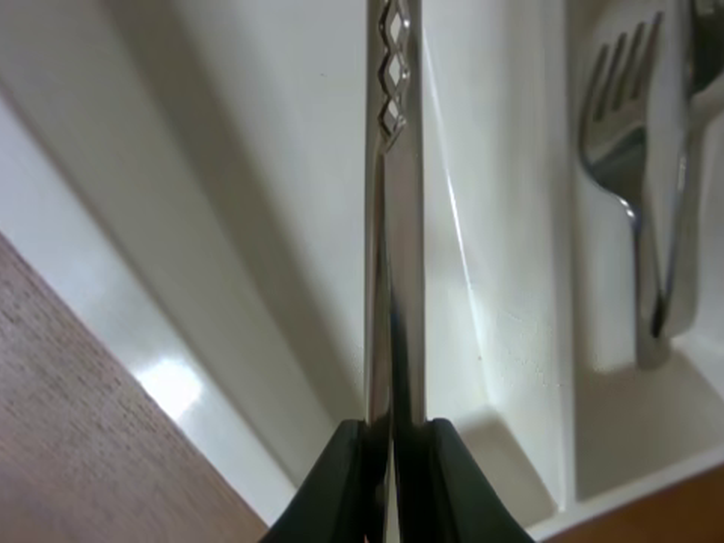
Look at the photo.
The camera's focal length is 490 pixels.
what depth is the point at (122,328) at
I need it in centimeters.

Around 11.2 cm.

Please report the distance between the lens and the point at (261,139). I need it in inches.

Around 5.6 in.

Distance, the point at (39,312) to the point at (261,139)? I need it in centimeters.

Around 9.3 cm.

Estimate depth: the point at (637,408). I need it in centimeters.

Around 23.8 cm.

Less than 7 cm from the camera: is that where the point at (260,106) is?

No.

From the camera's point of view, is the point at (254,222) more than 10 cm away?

Yes.

